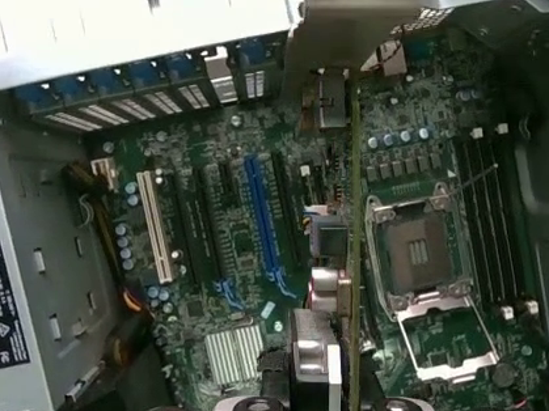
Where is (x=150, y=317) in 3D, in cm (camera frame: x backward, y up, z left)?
(-35.8, -7.8, 8.6)

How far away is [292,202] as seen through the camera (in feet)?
1.333

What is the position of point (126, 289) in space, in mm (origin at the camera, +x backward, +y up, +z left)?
(-385, -63, 110)

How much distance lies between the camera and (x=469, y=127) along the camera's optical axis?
407 millimetres

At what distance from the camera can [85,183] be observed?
338 millimetres

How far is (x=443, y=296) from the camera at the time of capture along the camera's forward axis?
40.5cm

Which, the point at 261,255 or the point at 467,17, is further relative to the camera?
the point at 261,255

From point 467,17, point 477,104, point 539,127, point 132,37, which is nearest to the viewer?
point 132,37

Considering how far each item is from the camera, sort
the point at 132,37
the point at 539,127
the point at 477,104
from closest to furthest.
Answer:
the point at 132,37, the point at 539,127, the point at 477,104

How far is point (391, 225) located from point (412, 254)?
0.095 feet

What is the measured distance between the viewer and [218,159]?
0.406m

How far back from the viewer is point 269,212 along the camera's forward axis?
16.01 inches

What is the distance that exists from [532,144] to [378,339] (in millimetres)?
194

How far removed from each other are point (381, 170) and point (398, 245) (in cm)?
6.1

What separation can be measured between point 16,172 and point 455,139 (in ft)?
1.024

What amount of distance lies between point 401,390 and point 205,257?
7.55 inches

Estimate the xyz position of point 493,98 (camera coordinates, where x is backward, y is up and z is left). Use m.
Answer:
(-0.406, 0.085, -0.174)

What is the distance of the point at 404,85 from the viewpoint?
40.7cm

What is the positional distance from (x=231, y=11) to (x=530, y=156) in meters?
0.270

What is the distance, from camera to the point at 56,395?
0.268m

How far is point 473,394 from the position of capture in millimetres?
417

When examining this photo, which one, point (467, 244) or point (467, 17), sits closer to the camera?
point (467, 17)
